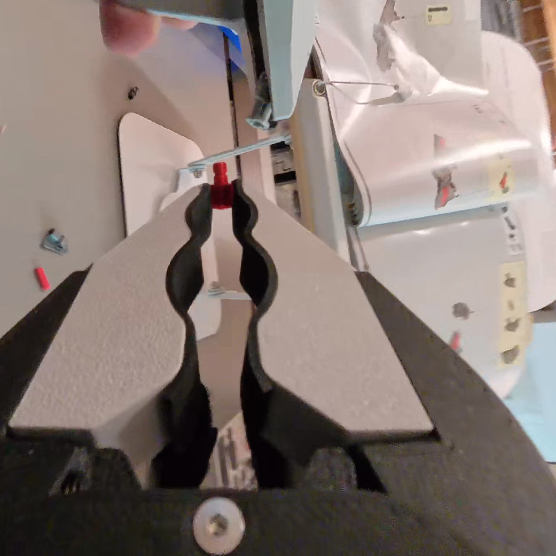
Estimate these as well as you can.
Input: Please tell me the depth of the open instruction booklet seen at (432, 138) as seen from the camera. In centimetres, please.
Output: 36.6 centimeters
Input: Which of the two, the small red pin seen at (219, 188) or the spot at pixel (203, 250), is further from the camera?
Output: the spot at pixel (203, 250)
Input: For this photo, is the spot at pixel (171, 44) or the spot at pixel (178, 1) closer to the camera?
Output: the spot at pixel (178, 1)
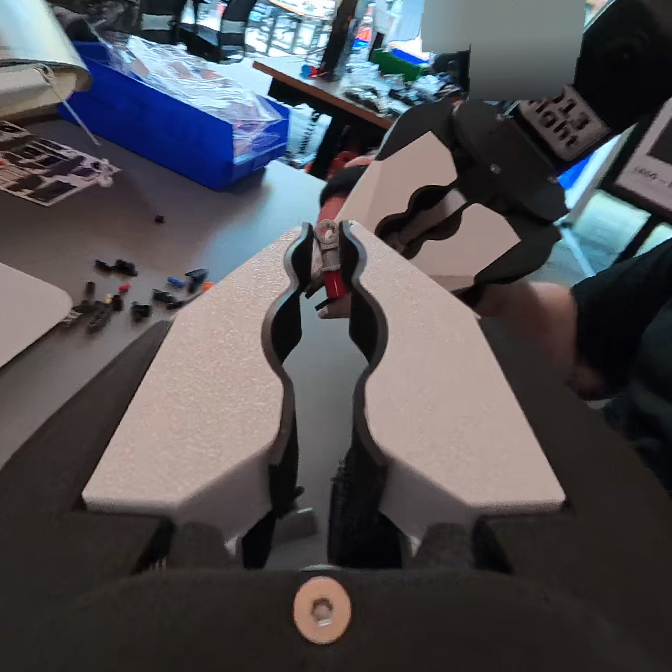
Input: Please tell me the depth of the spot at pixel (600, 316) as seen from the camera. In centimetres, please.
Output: 40.8 centimeters
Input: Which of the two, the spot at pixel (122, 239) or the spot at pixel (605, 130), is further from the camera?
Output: the spot at pixel (122, 239)
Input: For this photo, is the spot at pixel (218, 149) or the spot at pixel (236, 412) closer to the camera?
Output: the spot at pixel (236, 412)
